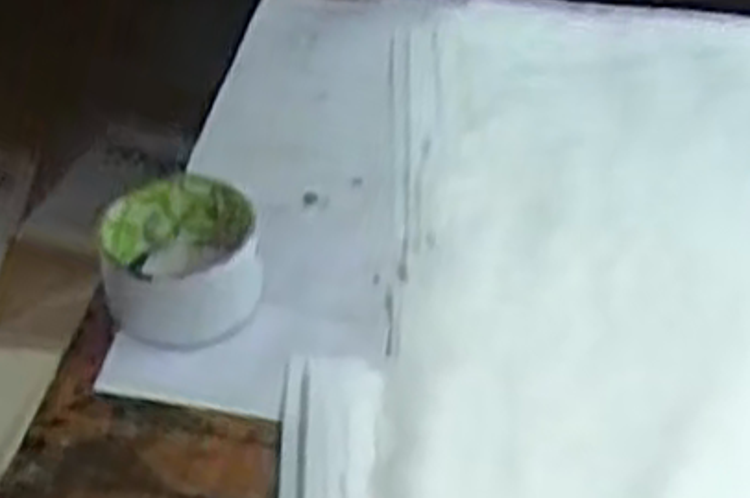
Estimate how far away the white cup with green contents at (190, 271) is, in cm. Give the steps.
Edges: (183, 172), (183, 349)
True size ~ 9.1 cm
Size in pixels = 349 - 172 = 177 px
Focal length ~ 1320 px
Depth = focal length * true size / size in pixels = 1320 * 9.1 / 177 = 67.9 cm
